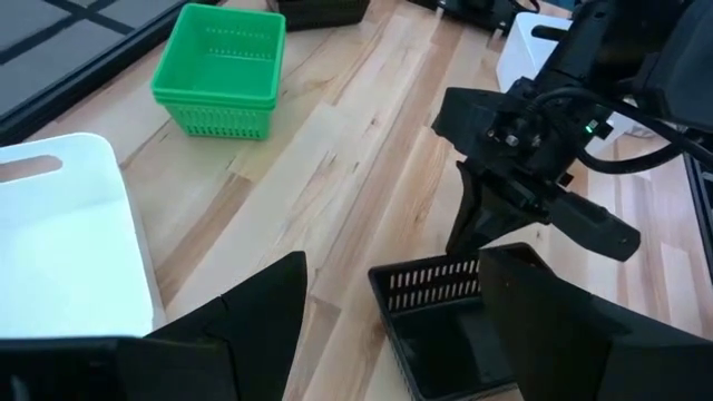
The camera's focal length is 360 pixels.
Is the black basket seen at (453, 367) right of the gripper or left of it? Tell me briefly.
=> Looks like right.
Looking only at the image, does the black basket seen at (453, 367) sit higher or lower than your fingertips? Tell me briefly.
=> The black basket seen at (453, 367) is lower in the image.
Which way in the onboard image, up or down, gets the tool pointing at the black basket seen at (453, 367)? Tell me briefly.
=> In the picture, down.
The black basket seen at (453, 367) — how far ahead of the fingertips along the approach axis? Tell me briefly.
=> About 0.143 metres, forward only.
